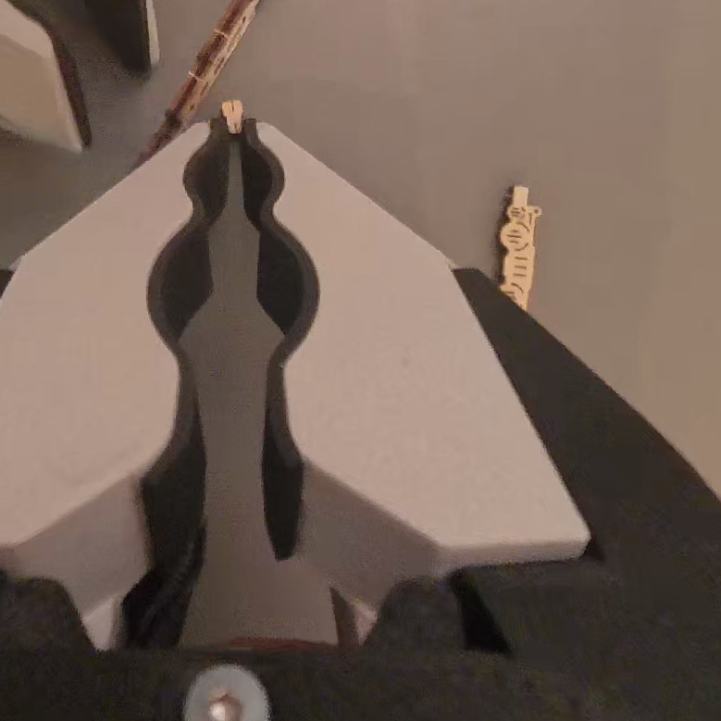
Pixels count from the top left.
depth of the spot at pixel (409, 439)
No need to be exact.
Looks like 8 centimetres.
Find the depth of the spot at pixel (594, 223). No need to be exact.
Somewhere near 16 centimetres.
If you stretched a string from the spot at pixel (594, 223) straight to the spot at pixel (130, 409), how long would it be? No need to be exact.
12 centimetres
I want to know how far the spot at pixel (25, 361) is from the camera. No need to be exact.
Maybe 8 centimetres.
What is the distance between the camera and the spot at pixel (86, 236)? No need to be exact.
It's roughly 9 centimetres from the lens.
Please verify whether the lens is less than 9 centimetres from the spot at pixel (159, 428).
Yes.
